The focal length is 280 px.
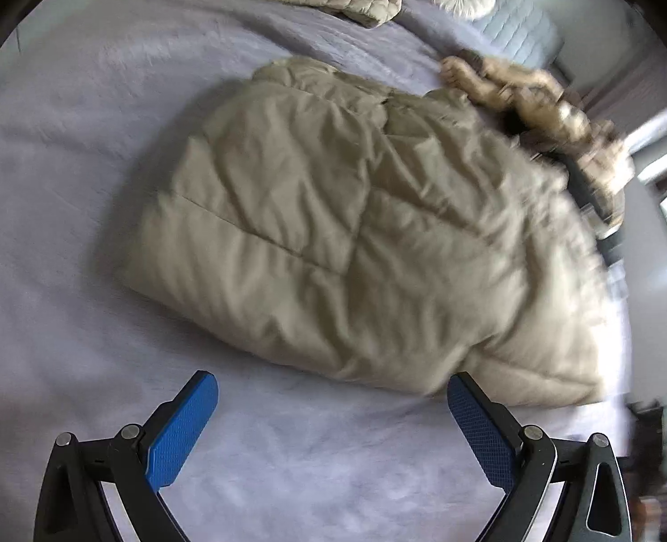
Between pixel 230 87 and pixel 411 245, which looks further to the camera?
pixel 230 87

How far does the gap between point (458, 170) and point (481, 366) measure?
0.127 meters

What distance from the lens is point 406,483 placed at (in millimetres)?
152

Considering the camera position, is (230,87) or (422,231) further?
(230,87)

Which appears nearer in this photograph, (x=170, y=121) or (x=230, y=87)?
(x=170, y=121)

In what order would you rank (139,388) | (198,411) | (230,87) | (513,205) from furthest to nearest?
(230,87)
(513,205)
(139,388)
(198,411)

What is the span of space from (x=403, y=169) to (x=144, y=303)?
0.169 meters

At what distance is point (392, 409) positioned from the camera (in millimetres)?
174

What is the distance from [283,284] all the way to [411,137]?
131 millimetres

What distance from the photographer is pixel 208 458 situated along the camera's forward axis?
11.5 cm

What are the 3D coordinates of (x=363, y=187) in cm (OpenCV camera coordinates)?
(1.6, -4.6, 14.5)

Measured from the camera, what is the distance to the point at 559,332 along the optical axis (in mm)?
142

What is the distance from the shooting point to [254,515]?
109 millimetres

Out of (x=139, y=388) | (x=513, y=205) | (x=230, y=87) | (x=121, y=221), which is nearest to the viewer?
(x=139, y=388)

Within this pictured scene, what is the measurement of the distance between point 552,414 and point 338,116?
1.073 ft

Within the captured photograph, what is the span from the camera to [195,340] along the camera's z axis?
137 millimetres

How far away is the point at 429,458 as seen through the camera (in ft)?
0.545

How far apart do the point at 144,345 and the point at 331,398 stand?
117 millimetres

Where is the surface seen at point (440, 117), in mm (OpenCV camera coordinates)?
(89, -130, 192)

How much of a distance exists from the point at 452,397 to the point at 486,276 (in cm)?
7.6

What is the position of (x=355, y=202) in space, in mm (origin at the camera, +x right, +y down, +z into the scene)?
(12, -36, 142)

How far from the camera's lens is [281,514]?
0.379ft

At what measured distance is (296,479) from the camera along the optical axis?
0.424 ft
